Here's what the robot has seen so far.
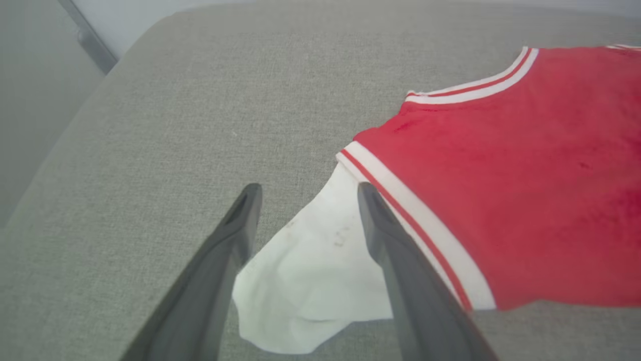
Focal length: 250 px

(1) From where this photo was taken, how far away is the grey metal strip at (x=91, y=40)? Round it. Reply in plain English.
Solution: Its depth is about 59 cm.
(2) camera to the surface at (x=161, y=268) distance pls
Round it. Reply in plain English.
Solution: I'd estimate 16 cm.
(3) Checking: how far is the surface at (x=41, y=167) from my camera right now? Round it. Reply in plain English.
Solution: Roughly 21 cm.
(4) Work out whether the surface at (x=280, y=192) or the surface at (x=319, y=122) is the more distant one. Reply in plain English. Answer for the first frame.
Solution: The surface at (x=319, y=122), by depth.
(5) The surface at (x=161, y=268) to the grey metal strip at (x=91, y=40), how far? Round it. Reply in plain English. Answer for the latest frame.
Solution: I'd say 75 cm.
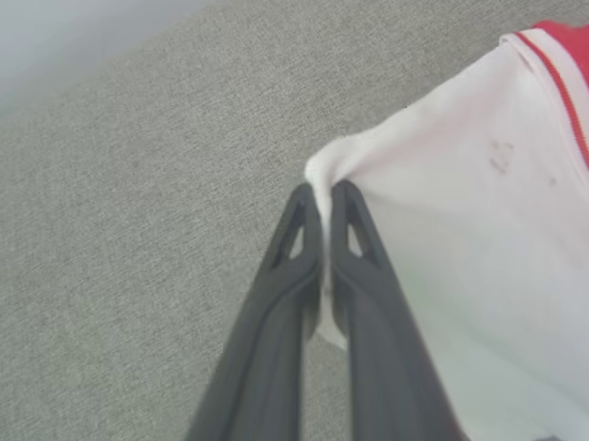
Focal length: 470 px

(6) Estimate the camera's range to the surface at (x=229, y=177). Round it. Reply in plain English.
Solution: I'd estimate 24 cm.
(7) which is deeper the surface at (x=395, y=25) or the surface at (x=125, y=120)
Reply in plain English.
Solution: the surface at (x=125, y=120)
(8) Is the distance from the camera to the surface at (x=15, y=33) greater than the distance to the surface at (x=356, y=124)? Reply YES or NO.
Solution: YES
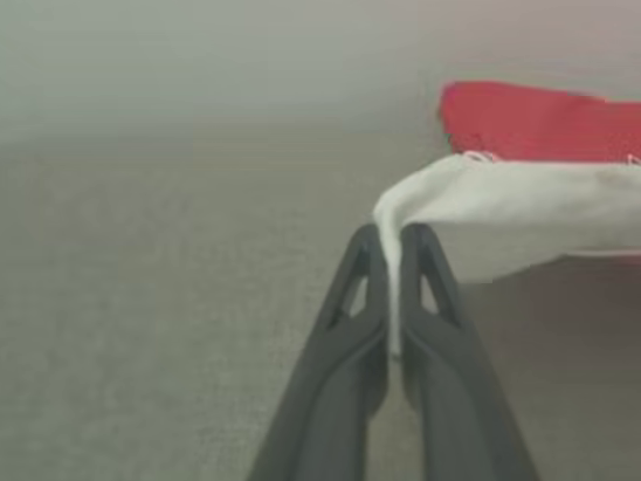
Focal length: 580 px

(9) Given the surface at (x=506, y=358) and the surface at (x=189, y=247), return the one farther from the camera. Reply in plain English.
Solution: It would be the surface at (x=189, y=247).
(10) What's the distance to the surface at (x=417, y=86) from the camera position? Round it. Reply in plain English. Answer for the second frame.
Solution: Close to 22 cm.
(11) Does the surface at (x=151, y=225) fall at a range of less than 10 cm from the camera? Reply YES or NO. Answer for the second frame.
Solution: NO
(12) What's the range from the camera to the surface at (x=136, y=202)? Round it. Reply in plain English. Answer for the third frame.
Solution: About 31 cm from the camera.
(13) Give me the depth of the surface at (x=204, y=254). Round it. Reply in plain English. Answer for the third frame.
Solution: I'd say 27 cm.
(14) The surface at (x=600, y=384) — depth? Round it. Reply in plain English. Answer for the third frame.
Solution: Somewhere near 20 cm.
